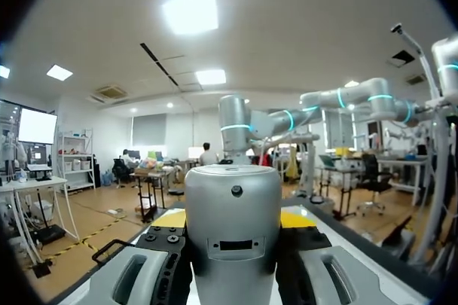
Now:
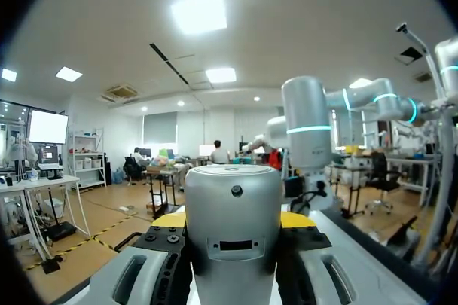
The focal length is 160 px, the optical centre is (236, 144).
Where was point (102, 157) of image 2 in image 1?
[91, 158]
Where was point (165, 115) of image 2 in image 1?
[154, 117]
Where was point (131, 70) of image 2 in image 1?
[121, 70]
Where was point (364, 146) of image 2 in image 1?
[354, 148]
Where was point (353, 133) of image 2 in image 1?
[343, 135]
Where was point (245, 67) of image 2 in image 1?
[235, 69]
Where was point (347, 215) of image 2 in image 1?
[339, 216]
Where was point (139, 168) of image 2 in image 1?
[128, 170]
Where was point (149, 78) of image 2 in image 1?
[139, 79]
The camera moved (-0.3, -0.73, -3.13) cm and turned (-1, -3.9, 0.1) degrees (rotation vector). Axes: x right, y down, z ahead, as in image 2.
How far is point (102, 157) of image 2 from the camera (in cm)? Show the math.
Match in image 1: (91, 158)
Lens distortion: too large to triangulate
Depth: about 346.7 cm
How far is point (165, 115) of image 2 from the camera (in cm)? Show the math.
Match in image 1: (154, 117)
Lens distortion: too large to triangulate
Depth: about 510.9 cm
